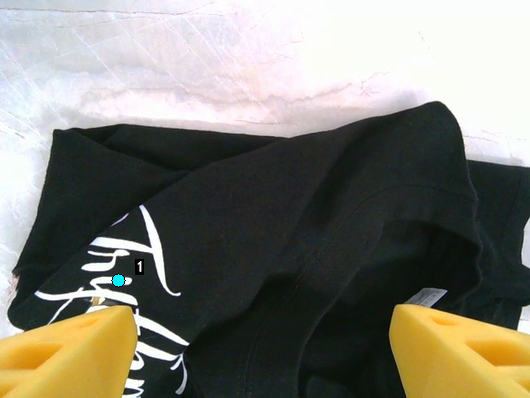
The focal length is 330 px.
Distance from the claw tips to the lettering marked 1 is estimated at 9 cm.
